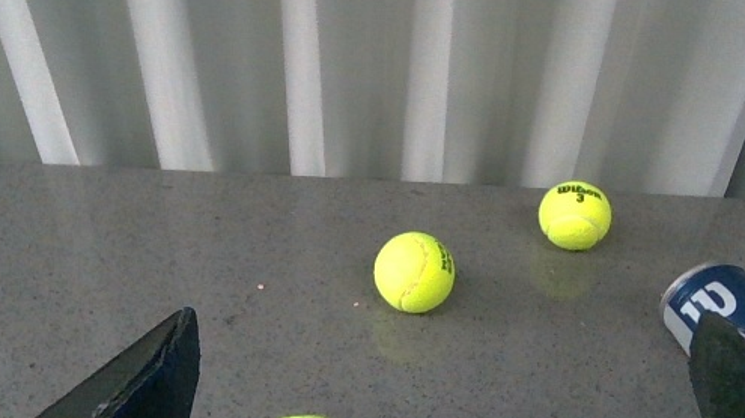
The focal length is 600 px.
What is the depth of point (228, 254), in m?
0.569
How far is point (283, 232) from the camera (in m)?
0.607
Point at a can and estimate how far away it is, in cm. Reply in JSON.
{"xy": [721, 289], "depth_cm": 42.0}
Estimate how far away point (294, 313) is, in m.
0.503
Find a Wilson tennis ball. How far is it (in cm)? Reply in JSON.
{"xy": [574, 208], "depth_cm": 57.5}
